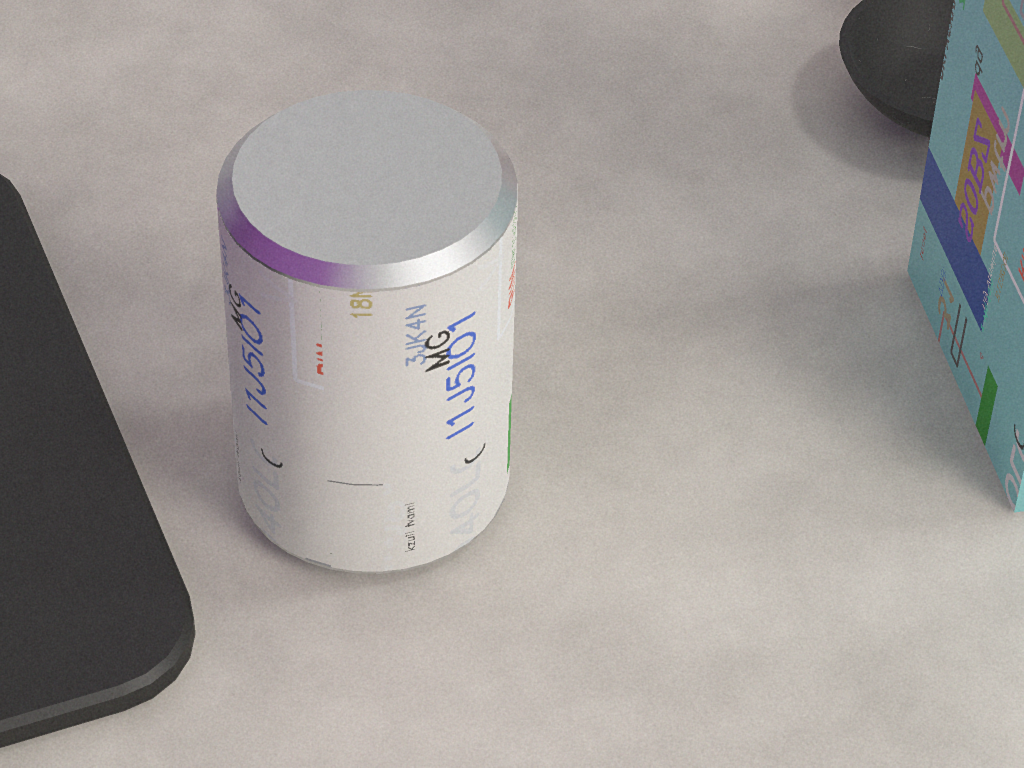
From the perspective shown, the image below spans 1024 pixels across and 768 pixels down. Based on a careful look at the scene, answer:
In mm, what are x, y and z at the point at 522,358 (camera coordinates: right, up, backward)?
(3, 7, -762)

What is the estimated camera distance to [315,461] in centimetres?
67.0

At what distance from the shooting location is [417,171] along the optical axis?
0.650m

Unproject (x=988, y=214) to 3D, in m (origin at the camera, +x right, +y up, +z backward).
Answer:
(0.128, 0.046, -0.713)

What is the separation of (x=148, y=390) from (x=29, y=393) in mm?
35

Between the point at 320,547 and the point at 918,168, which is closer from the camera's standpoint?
the point at 320,547

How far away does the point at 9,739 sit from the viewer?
2.151 feet

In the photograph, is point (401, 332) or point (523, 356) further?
point (523, 356)

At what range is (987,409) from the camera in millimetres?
734

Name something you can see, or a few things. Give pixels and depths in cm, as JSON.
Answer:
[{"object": "can", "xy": [370, 327], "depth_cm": 63.4}]

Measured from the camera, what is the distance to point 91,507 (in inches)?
27.70

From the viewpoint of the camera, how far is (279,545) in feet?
2.305

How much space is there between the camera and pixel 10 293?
76.2cm

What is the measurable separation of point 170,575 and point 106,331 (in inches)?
4.16

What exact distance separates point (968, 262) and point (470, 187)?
16.3 centimetres

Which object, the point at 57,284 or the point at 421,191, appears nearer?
the point at 421,191

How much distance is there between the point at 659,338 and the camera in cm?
76.9

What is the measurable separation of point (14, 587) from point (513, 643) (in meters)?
0.129
